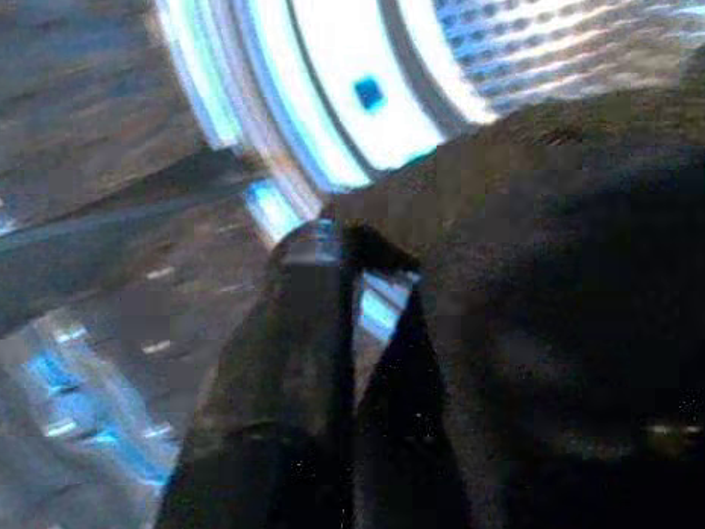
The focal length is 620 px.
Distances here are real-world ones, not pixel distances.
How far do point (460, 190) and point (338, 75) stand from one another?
1.161 feet

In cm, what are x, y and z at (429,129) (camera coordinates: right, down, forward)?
(5.3, -9.2, 41.9)

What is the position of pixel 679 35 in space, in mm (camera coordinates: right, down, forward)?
(185, -130, 349)

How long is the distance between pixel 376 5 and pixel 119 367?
0.28 m

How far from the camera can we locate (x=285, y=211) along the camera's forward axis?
1.358ft

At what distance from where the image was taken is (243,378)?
2.50 inches

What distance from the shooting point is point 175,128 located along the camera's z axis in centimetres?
39.6

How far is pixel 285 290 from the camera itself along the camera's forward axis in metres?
0.08

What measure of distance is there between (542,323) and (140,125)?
0.36 metres

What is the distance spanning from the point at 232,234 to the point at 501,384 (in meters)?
0.33

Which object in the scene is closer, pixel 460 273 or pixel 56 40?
pixel 460 273

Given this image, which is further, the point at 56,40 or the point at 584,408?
the point at 56,40

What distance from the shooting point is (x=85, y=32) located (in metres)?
0.35

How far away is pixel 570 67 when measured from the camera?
38.1cm

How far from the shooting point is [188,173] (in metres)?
0.38

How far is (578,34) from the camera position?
0.37 meters

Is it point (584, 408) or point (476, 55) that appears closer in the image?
point (584, 408)

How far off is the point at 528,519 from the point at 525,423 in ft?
0.04

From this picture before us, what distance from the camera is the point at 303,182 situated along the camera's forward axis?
0.42 meters

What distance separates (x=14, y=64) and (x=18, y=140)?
4.0cm

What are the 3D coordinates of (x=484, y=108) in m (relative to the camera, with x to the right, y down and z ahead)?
(0.088, -0.104, 0.409)
